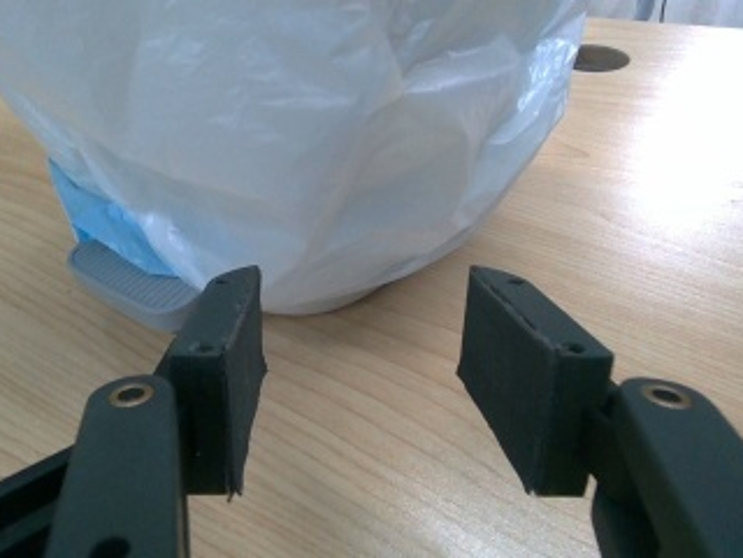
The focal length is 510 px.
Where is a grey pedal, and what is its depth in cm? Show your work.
Location: (135, 284)
Edge pixels: (118, 309), (137, 267)
Size in pixels = √((137 − 118)² + (309 − 267)²) = 46 px
Actual size ≈ 1.8 cm
Depth = focal length × actual size / size in pixels = 510 × 1.8 / 46 = 20.0 cm
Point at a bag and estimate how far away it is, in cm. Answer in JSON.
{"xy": [293, 129], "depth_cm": 12.5}
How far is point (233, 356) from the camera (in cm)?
7.6
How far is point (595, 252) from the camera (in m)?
0.22
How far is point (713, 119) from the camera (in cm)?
28.0
